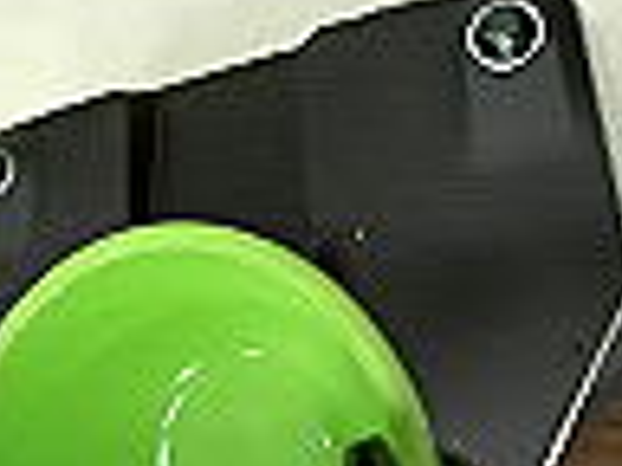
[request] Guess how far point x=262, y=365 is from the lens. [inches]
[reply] Around 6.6 inches.
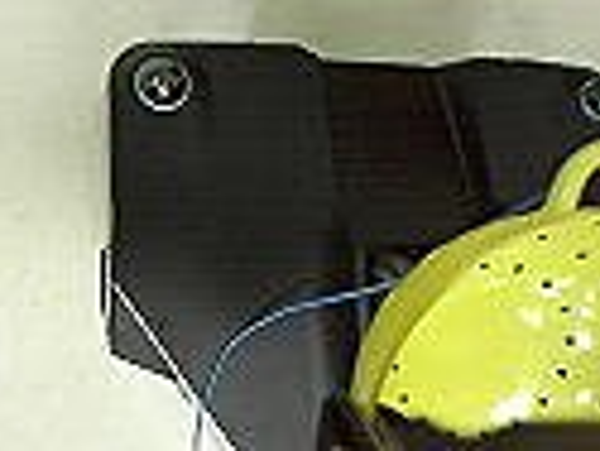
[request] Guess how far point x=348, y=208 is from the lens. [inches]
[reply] Around 19.4 inches.
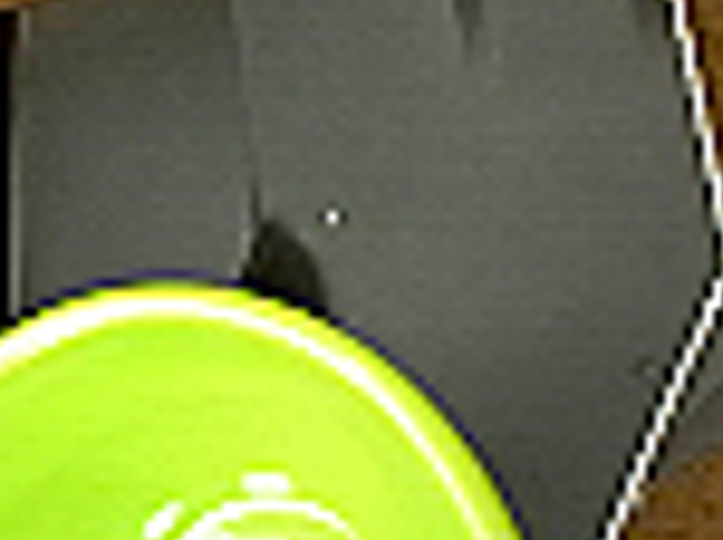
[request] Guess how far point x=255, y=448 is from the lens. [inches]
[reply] Around 6.6 inches.
